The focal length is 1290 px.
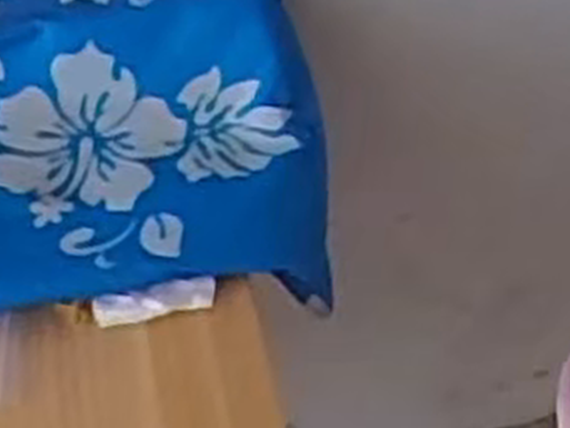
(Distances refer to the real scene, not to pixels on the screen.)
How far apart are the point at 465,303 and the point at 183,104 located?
0.302m

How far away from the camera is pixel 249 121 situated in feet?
2.088

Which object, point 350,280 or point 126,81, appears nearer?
point 126,81

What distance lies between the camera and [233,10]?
625 mm

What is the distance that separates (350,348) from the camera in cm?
88.4

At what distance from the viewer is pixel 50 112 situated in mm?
635

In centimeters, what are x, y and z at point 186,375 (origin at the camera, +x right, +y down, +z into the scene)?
(-4.5, 7.4, 59.4)

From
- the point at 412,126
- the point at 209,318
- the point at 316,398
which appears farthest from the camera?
the point at 316,398

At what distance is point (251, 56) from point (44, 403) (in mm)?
194

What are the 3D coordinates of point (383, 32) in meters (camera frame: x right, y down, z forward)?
(0.049, -0.090, 0.643)

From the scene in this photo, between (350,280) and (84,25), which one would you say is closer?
(84,25)

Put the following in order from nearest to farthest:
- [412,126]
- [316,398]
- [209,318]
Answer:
1. [209,318]
2. [412,126]
3. [316,398]

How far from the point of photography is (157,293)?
607 mm

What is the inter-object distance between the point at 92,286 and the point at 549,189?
0.306 m

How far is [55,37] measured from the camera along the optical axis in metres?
0.629

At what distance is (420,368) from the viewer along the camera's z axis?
916 millimetres

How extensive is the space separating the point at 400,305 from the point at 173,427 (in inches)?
11.64

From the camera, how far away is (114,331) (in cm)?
60.4

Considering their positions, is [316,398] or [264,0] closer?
[264,0]

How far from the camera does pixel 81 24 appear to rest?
0.627 m

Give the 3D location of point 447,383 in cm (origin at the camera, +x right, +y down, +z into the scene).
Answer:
(11.7, 12.2, 93.5)

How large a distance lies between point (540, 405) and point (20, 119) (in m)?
0.508

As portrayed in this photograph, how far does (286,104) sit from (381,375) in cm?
33.8
